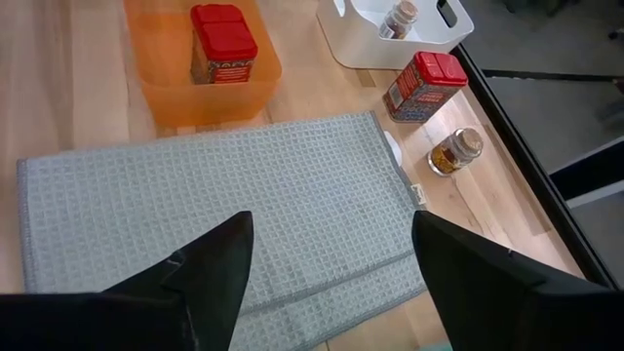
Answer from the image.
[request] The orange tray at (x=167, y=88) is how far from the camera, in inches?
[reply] 10.3
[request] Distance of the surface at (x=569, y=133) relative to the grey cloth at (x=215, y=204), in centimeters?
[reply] 271.2
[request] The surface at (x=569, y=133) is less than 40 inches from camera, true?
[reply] no
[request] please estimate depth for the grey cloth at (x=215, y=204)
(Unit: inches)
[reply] 11.4
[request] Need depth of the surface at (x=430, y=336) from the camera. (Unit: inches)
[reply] 11.9
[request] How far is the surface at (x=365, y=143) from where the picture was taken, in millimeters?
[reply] 377
